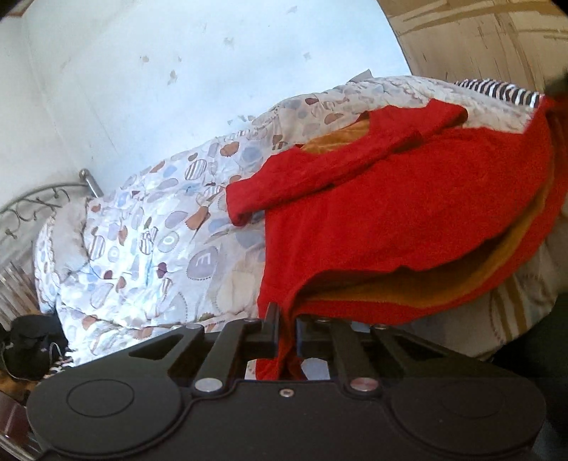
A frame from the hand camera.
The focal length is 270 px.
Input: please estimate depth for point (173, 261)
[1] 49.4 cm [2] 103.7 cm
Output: [1] 49.4 cm
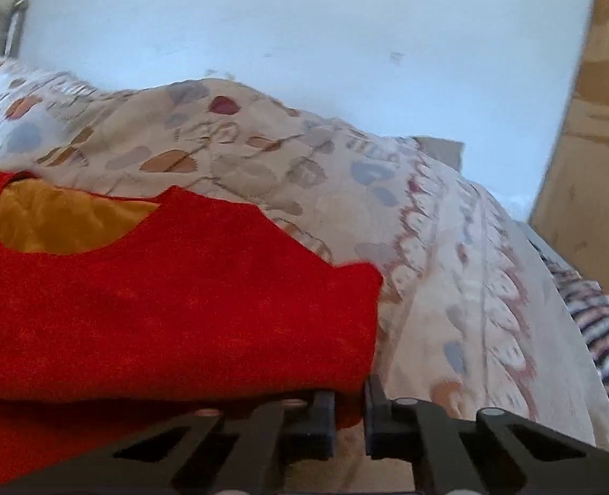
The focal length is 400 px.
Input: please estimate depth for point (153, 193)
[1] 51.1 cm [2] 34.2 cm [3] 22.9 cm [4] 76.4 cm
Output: [2] 34.2 cm
